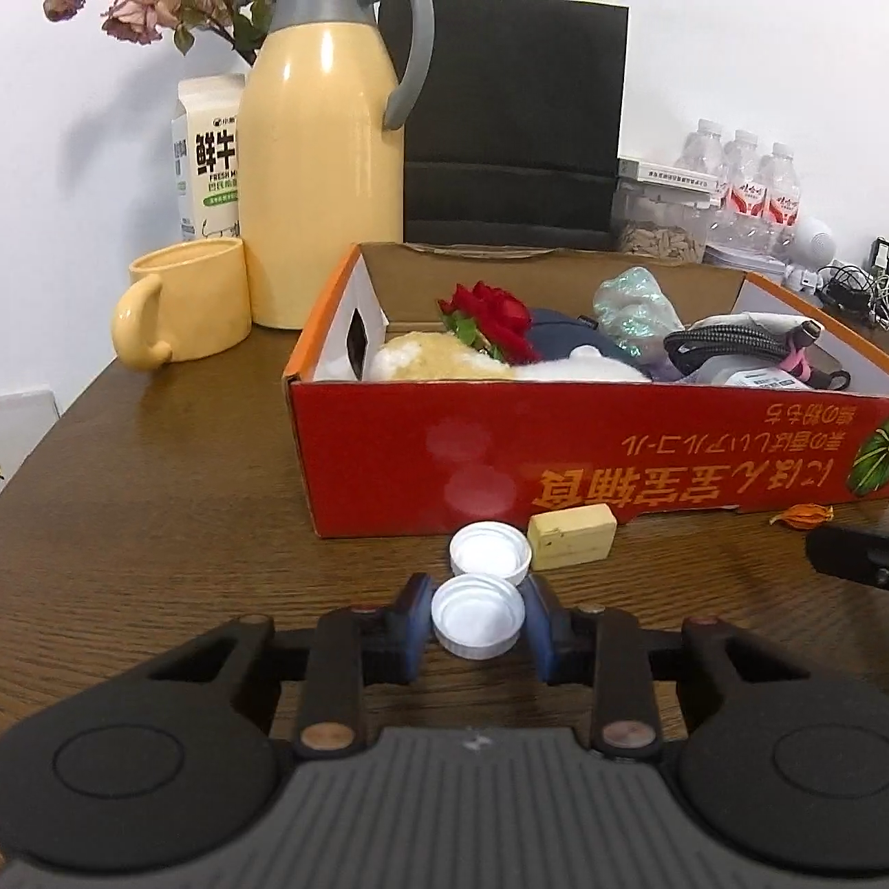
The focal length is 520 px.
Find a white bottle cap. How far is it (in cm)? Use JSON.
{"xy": [477, 616], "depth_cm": 14.3}
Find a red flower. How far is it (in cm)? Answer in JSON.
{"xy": [494, 319], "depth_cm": 23.6}
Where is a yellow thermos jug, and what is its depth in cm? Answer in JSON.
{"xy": [320, 164], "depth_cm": 31.2}
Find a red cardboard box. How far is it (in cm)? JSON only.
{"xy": [620, 453], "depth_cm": 18.8}
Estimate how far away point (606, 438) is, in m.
0.182
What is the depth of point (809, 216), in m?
0.612
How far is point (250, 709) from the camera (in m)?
0.072
